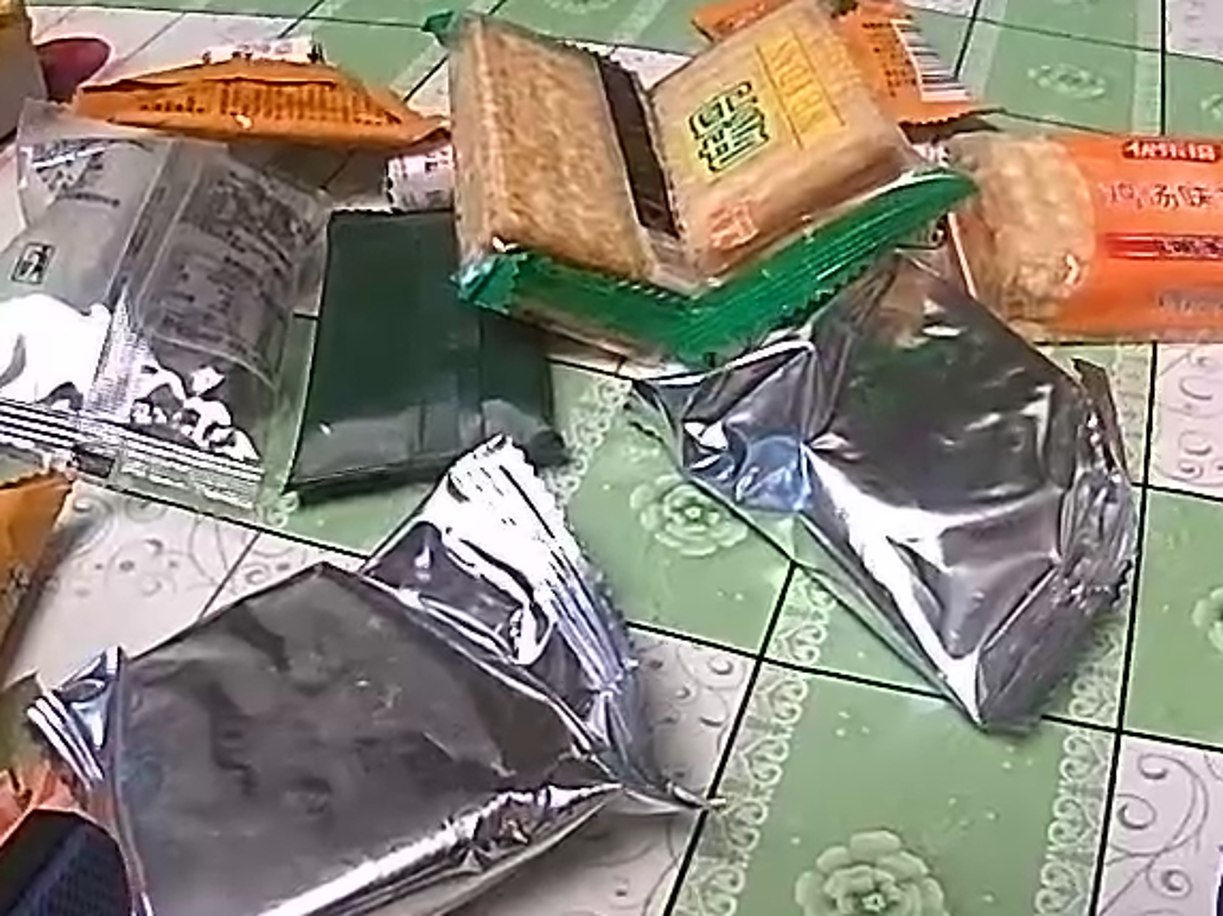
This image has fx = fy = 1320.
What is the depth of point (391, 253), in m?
0.279
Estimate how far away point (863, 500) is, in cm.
21.4
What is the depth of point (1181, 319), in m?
0.264
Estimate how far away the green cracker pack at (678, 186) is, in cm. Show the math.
Physical span ≈ 9.7 cm
Endpoints: (454, 195), (962, 175)
Span in the image = √((962 − 454)² + (195 − 175)²) = 508 px
Distance = focal length × physical span / span in the image = 1320 × 9.7 / 508 = 25.2 cm
